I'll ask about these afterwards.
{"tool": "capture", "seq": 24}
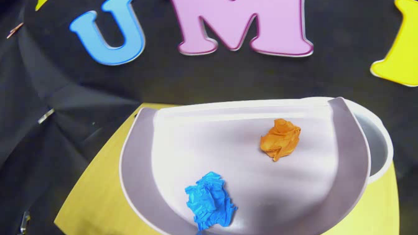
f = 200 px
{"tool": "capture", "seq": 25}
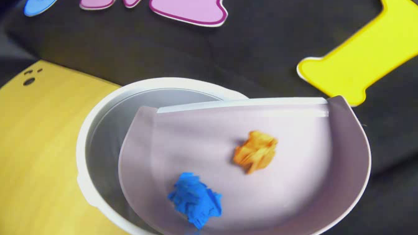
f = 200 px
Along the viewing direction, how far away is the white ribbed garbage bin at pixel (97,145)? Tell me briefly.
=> Close to 204 mm.
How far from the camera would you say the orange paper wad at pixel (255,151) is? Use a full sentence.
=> The camera is 166 mm from the orange paper wad at pixel (255,151).
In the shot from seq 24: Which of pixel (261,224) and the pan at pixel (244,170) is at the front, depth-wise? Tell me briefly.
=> Pixel (261,224) is in front.
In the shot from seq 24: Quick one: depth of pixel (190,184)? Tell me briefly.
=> About 149 mm from the camera.
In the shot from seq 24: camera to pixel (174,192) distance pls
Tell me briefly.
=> 149 mm.
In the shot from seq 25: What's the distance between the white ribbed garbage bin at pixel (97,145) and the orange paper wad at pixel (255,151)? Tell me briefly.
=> Close to 175 mm.
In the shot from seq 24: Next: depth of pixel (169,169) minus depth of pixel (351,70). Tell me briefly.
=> Something like -209 mm.
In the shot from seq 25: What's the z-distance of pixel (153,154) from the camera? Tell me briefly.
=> That's 190 mm.
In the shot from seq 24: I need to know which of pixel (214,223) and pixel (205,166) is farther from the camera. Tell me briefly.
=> It would be pixel (205,166).
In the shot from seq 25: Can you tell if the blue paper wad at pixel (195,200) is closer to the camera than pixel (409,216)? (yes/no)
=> Yes
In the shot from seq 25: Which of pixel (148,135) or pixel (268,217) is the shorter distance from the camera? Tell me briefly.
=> Pixel (268,217), by the look of it.
